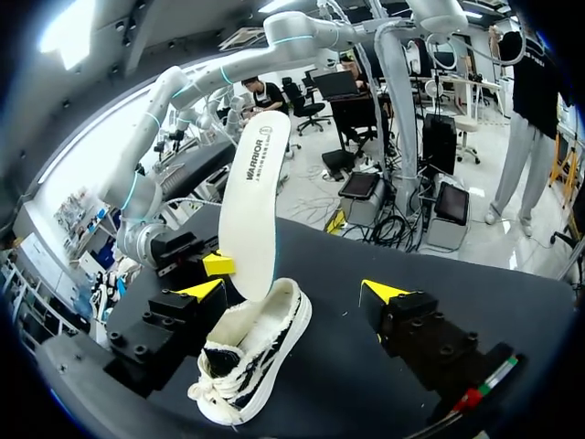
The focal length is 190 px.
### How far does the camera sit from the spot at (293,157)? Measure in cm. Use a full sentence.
The spot at (293,157) appears at a camera distance of 264.9 cm.

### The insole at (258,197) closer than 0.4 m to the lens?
Yep.

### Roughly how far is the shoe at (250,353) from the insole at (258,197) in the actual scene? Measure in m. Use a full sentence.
Measured in 3D, the distance from the shoe at (250,353) to the insole at (258,197) is 0.171 m.

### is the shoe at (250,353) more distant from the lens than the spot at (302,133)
Nope.

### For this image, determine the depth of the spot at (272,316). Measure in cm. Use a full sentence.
The spot at (272,316) lies at roughly 27.0 cm from the camera.

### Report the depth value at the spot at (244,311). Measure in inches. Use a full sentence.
The distance between the lens and the spot at (244,311) is 9.4 in.

